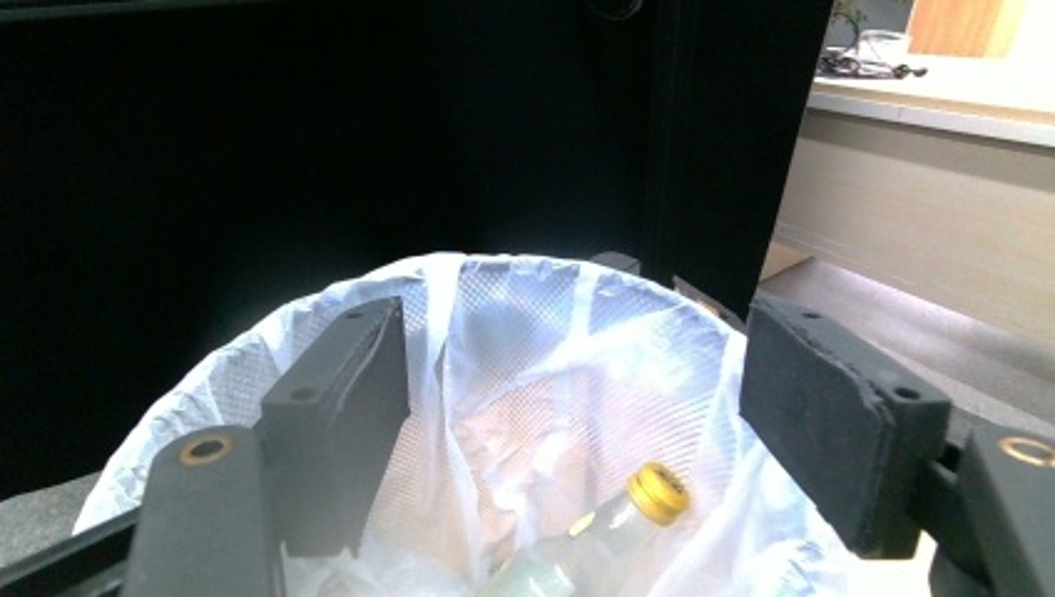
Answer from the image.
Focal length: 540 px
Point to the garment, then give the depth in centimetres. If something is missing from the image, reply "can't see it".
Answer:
can't see it
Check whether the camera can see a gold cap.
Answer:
yes
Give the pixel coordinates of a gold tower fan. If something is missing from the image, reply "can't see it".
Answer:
can't see it
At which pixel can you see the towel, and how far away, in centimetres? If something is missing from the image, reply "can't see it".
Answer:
can't see it
